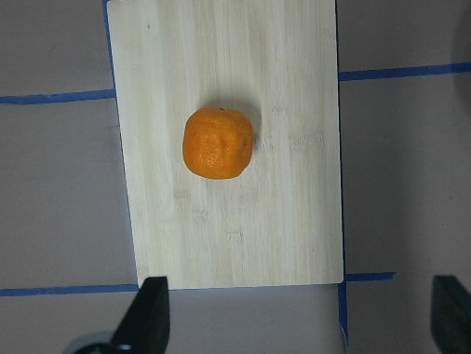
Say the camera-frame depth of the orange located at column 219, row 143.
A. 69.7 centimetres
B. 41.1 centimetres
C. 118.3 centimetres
B
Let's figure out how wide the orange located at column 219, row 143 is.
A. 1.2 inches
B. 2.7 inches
B
